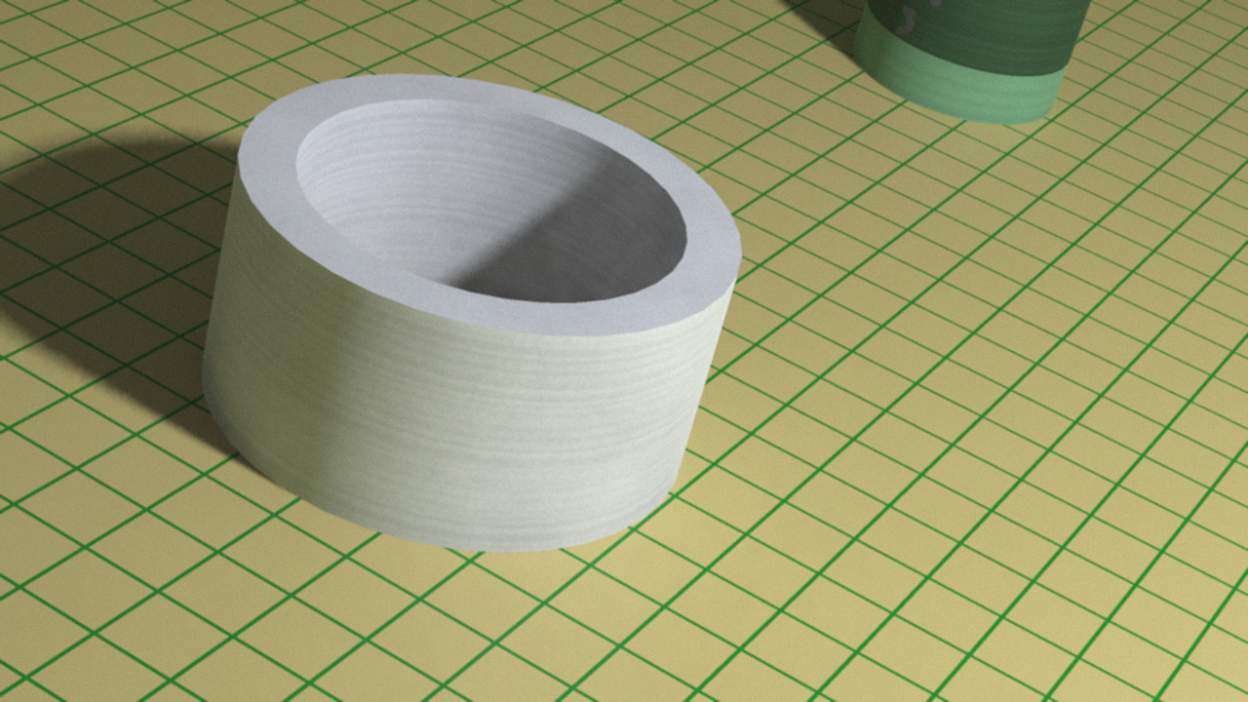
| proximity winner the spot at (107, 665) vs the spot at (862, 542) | the spot at (107, 665) |
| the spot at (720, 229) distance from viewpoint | 48.1 centimeters |
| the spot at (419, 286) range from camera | 43.6 centimeters |
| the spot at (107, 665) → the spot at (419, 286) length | 8.5 centimeters |
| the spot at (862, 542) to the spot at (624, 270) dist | 7.4 centimeters |
